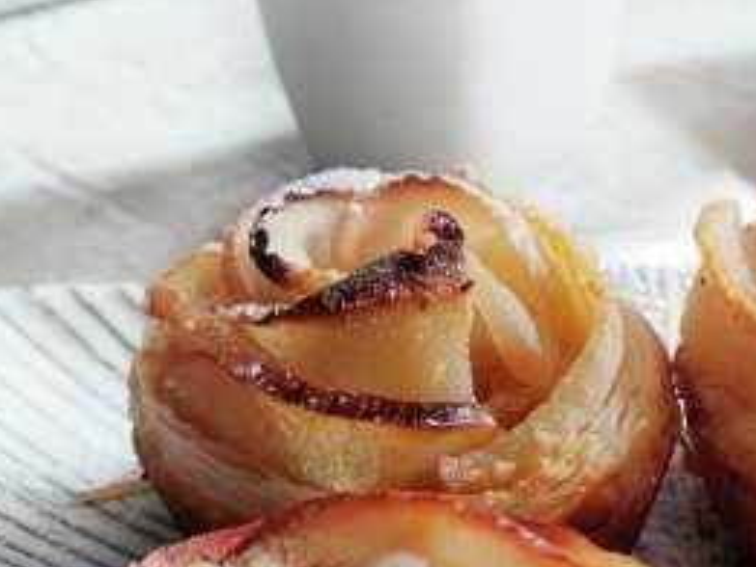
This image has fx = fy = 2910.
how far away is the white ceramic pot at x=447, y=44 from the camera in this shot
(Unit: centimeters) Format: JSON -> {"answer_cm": 47.4}
